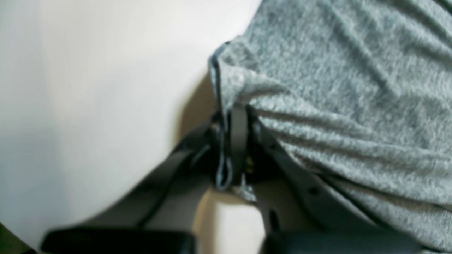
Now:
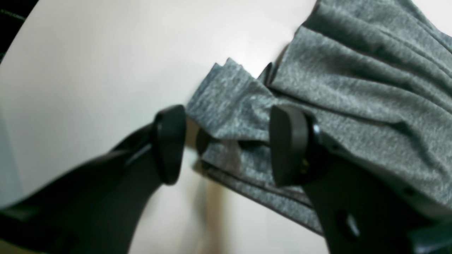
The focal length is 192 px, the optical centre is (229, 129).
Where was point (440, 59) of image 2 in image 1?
out of view
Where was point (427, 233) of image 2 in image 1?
on the gripper
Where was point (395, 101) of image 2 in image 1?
out of view
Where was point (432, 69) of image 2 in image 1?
out of view
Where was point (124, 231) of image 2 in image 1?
on the gripper
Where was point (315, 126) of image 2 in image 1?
on the gripper
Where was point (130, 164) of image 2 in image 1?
on the gripper
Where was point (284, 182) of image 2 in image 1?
on the gripper
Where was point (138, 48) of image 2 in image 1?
out of view
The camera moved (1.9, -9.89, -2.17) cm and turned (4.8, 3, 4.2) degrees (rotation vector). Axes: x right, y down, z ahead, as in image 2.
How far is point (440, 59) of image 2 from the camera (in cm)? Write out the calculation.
In image 1: out of view, so can't triangulate
Depth by eye ≈ 21.7 cm
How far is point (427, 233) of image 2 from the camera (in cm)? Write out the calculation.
In image 1: it moves with the camera, so can't triangulate
Depth by eye ≈ 4.2 cm
